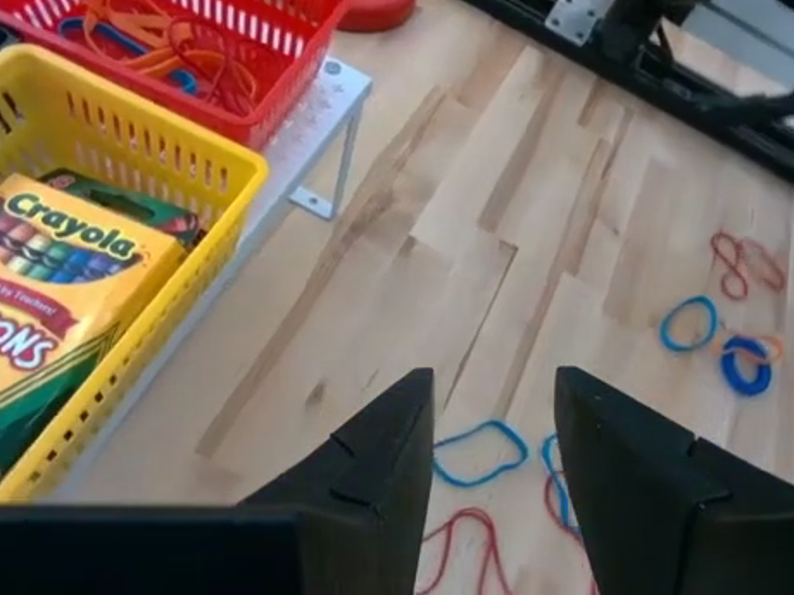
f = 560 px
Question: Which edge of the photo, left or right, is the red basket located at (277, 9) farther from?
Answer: right

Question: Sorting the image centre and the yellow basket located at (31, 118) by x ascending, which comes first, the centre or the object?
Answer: the object

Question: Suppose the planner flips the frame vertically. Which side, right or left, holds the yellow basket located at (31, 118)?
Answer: left

